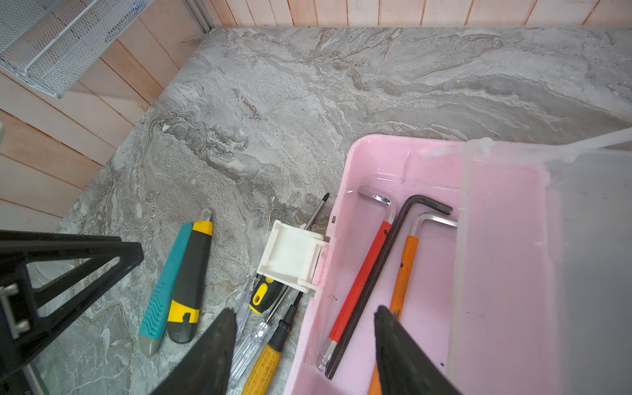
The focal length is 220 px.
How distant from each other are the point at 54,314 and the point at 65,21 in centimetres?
52.8

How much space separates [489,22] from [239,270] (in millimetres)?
526

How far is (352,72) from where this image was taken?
0.377m

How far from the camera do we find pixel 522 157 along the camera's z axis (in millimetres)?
161

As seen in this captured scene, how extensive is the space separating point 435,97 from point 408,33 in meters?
0.147

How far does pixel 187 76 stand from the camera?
0.534 m

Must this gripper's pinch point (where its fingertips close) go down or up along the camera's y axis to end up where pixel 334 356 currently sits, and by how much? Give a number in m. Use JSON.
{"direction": "down", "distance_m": 0.096}

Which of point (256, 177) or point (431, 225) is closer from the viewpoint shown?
point (431, 225)

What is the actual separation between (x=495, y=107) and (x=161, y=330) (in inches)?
19.54

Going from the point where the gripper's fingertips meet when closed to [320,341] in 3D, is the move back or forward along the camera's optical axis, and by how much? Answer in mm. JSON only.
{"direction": "forward", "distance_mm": 121}

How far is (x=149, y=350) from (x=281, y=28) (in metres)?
0.598

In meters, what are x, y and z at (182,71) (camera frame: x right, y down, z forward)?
(-0.295, -0.288, 0.553)

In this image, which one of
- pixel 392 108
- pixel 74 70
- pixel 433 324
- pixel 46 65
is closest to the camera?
pixel 433 324

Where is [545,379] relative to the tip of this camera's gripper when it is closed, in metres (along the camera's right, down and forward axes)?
(0.136, 0.044, 0.027)

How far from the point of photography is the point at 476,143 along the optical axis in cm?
16.8

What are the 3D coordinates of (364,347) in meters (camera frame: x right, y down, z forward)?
(0.062, 0.139, 0.214)

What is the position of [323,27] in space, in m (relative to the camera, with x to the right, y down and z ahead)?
(0.048, -0.319, 0.453)

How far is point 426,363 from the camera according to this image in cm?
6.3

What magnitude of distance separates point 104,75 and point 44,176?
24.0 cm

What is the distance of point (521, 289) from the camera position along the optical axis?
0.461 ft

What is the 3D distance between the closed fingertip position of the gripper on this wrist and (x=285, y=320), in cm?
16.3

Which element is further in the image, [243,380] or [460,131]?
[460,131]

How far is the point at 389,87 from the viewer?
340 mm

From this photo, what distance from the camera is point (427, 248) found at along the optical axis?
0.233m

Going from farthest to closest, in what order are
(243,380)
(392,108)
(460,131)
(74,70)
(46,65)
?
(74,70) → (46,65) → (392,108) → (460,131) → (243,380)

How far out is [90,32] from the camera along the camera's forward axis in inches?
15.30

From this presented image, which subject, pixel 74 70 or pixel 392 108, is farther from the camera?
pixel 74 70
